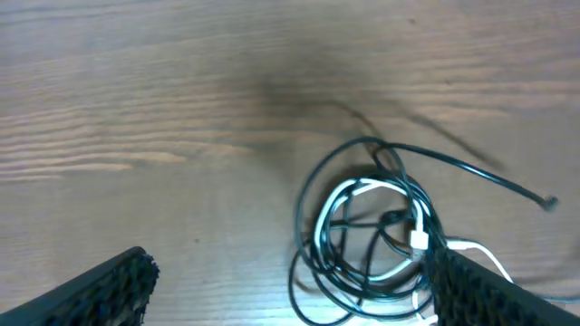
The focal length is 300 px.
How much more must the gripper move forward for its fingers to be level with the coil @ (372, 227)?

Something like 16.1cm.

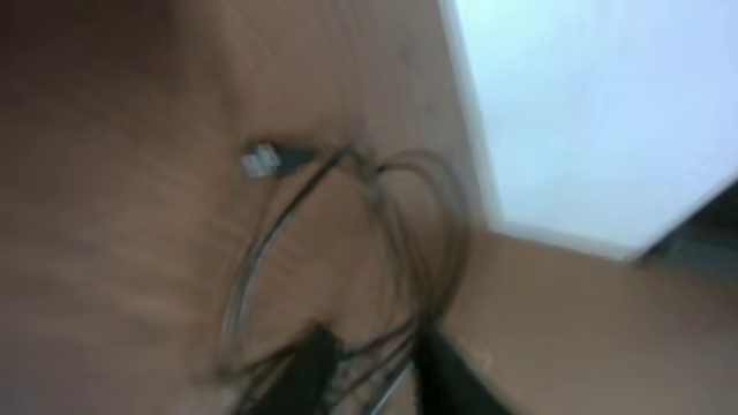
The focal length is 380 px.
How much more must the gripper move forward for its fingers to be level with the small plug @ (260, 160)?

Something like 11.3cm.

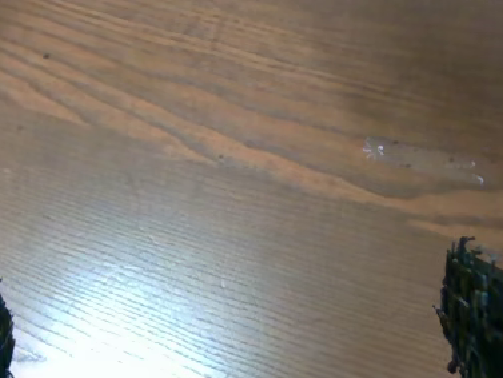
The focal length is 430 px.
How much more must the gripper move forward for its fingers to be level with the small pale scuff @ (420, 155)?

Something like 20.4cm.

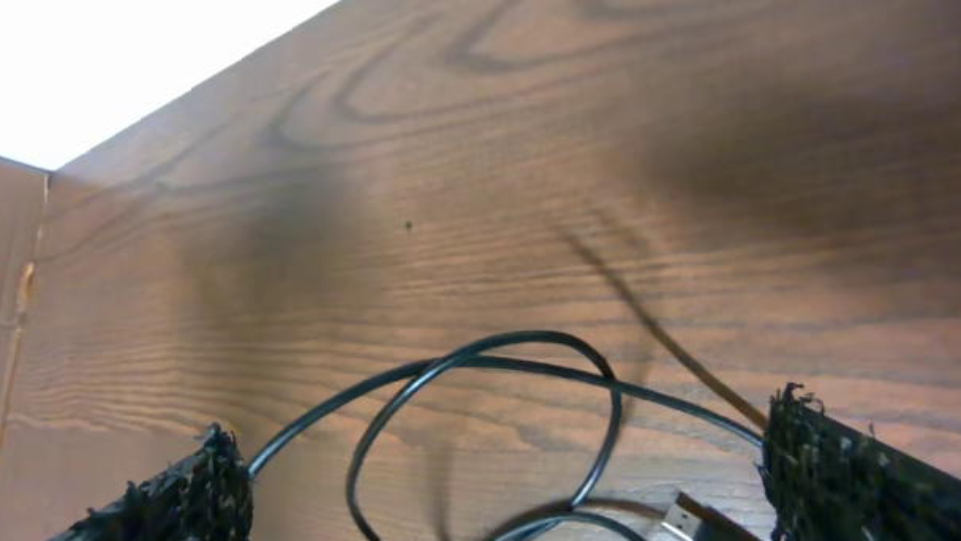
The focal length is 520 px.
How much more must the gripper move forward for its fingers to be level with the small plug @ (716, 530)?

Something like 7.8cm.

